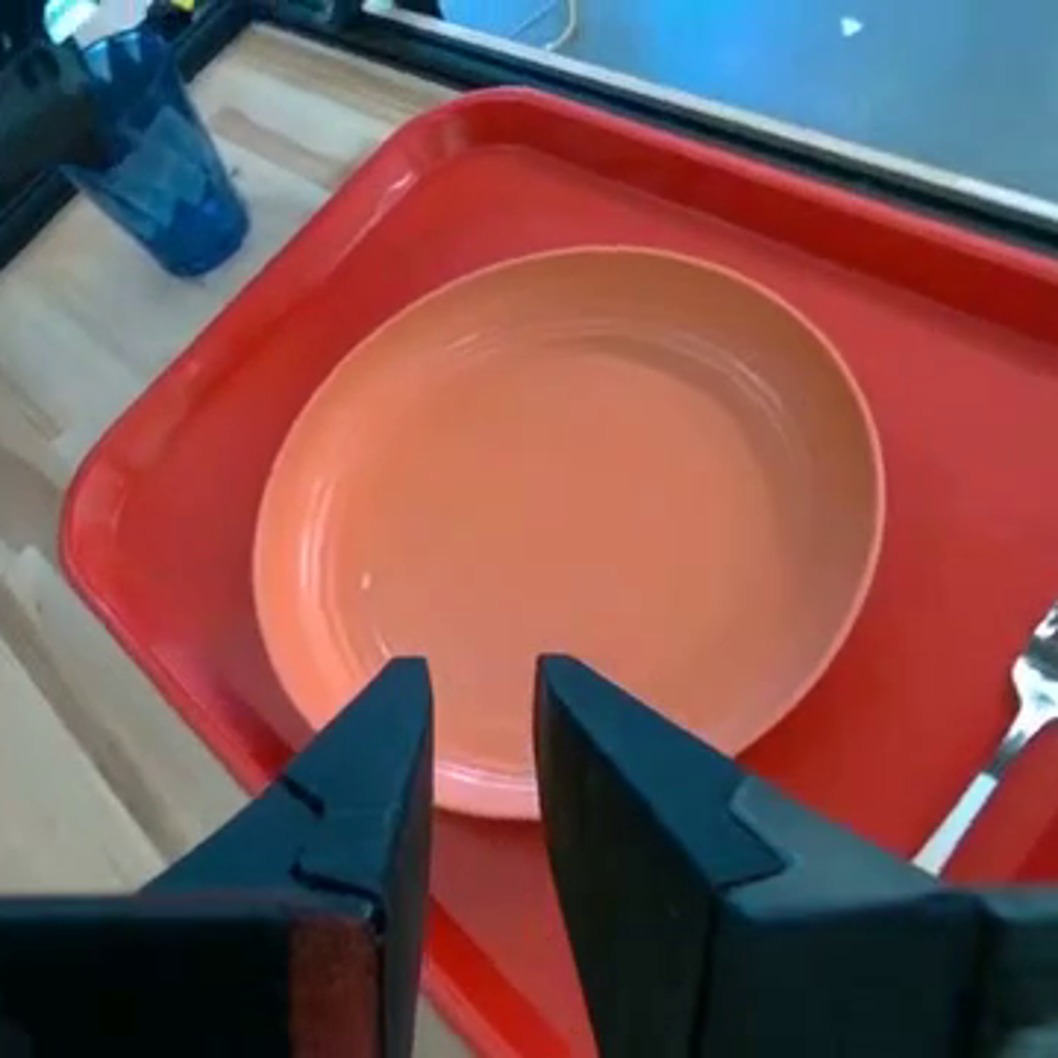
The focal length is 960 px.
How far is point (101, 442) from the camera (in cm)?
50.8
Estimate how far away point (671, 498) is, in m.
0.389
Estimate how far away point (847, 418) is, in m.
0.347
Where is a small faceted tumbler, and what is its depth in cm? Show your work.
Location: (163, 189)
Edges: (81, 190), (203, 132)
Size in the image = √((203 - 81)² + (190 - 132)²) = 135 px
Physical size ≈ 7.5 cm
Distance from the camera = focal length · physical size / size in the image = 960 · 7.5 / 135 = 53.3 cm
